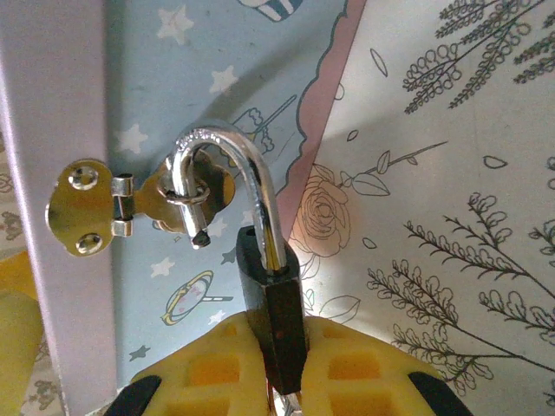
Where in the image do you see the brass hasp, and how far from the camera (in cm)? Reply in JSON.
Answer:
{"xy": [87, 204], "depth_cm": 7.4}

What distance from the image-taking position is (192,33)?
0.225 feet

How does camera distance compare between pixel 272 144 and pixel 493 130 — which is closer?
pixel 493 130

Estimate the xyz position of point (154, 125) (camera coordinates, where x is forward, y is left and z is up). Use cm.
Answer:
(7.5, 2.8, 1.8)

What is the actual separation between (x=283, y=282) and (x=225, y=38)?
0.175 ft

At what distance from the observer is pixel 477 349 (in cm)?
7.5

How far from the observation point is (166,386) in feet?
0.202

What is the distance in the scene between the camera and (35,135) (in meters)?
0.062

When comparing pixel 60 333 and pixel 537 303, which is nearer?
pixel 537 303

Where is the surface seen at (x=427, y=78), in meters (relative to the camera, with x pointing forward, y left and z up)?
(0.074, -0.033, 0.028)

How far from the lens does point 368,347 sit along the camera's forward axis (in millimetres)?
73

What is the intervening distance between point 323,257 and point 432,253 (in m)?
0.037

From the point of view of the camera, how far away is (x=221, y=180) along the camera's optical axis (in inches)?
3.43

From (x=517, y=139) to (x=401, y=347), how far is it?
0.193ft

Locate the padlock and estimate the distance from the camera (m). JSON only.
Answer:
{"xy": [270, 303], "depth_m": 0.072}

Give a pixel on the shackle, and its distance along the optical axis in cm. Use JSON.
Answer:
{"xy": [251, 186], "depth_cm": 7.0}

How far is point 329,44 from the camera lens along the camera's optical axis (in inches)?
3.32

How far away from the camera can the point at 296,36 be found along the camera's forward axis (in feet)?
0.260

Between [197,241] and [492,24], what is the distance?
0.256 feet
